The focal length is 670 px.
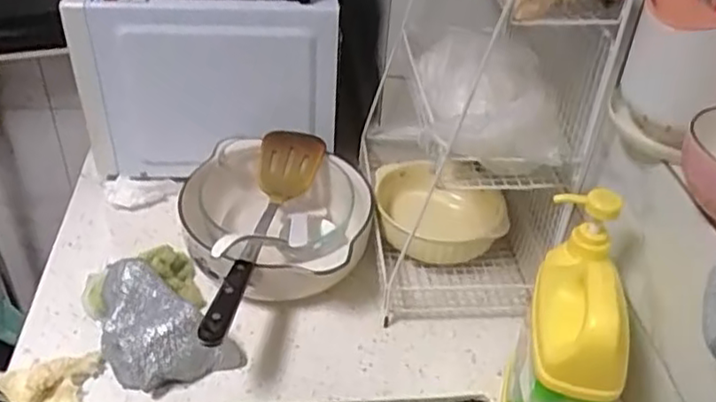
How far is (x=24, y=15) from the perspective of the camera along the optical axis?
1.128m

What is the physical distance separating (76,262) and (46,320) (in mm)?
99

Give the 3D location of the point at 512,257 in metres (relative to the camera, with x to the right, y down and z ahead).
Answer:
(0.189, 0.069, 0.818)

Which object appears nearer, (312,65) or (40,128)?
(312,65)

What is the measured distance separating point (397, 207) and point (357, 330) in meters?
0.213

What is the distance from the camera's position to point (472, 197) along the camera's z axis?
0.866m

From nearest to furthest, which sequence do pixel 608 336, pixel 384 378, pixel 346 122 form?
1. pixel 608 336
2. pixel 384 378
3. pixel 346 122

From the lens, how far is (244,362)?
70.7cm

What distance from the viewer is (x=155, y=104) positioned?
897mm

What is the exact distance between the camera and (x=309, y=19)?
811 mm

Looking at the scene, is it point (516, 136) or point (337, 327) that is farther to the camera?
point (337, 327)

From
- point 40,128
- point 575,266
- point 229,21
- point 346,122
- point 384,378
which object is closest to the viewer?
point 575,266

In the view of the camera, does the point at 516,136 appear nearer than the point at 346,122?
Yes

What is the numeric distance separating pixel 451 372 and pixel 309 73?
0.401m

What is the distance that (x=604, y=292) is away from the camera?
492 millimetres

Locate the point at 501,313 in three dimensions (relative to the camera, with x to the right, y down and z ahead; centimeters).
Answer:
(16.4, 12.8, 76.8)

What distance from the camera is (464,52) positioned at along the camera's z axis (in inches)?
27.30

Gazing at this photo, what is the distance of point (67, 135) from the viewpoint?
142.6 cm

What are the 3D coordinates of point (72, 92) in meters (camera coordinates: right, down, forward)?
(-0.553, -0.210, 1.299)

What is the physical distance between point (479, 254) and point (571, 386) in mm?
307

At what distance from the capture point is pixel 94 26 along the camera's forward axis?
2.653 feet

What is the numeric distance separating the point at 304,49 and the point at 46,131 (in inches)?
33.77

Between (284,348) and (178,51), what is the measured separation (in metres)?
0.399
